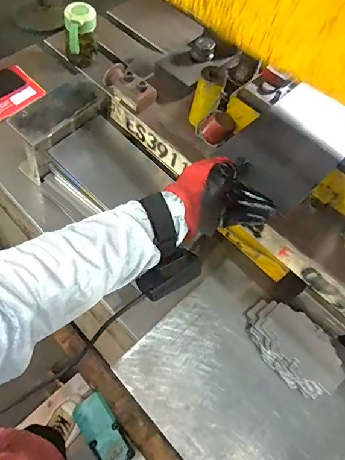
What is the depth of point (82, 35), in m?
0.820
